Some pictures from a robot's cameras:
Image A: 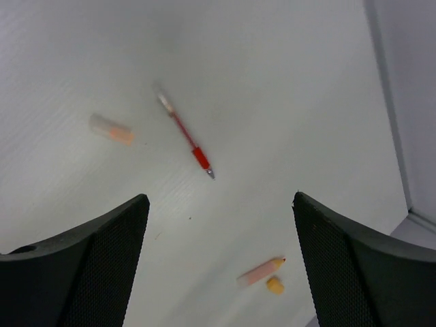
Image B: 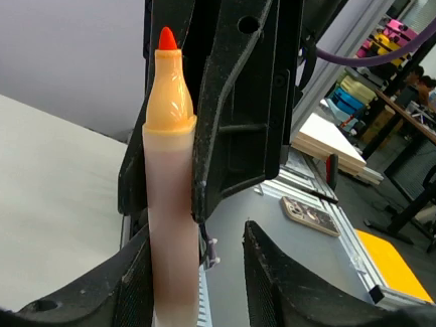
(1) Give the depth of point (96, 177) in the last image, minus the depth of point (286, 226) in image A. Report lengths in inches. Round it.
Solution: 6 inches
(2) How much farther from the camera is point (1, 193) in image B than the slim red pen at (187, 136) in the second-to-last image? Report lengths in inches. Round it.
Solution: 8 inches
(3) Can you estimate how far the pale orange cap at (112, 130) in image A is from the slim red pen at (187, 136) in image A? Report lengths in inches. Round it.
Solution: 3 inches
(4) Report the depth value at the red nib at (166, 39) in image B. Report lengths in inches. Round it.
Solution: 4 inches
